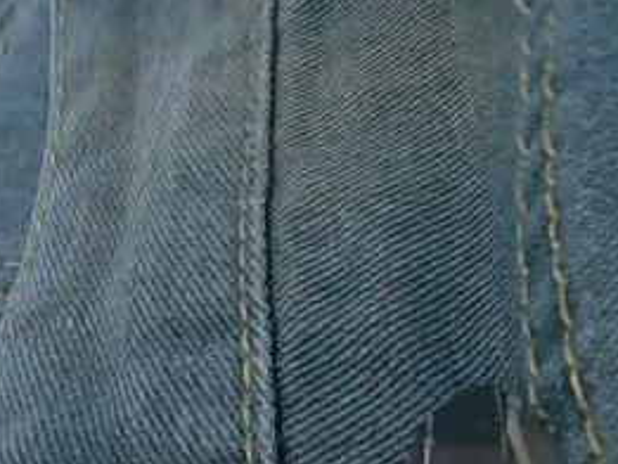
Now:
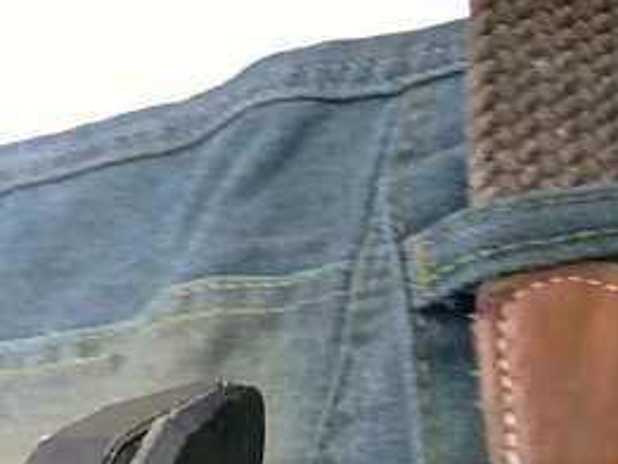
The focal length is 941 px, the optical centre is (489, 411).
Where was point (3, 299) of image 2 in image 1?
out of view
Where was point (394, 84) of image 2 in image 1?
out of view
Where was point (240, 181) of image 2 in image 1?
out of view
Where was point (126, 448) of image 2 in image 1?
on the gripper
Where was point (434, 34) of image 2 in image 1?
out of view
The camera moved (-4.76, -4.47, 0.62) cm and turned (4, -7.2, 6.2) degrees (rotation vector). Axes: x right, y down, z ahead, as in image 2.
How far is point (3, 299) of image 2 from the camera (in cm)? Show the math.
Same point in image 1: out of view, so can't triangulate
Depth by eye ≈ 27.1 cm
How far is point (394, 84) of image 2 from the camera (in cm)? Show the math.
Same point in image 1: out of view, so can't triangulate
Depth by eye ≈ 23.6 cm
